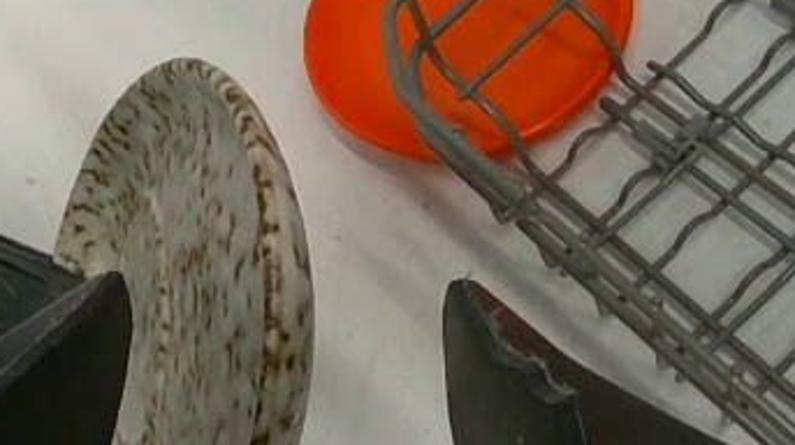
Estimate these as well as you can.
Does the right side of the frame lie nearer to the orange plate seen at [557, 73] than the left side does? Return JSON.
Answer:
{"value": "yes"}
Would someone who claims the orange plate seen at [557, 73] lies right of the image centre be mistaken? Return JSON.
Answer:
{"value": "no"}
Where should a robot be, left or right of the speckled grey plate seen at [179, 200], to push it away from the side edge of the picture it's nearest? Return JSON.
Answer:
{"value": "left"}
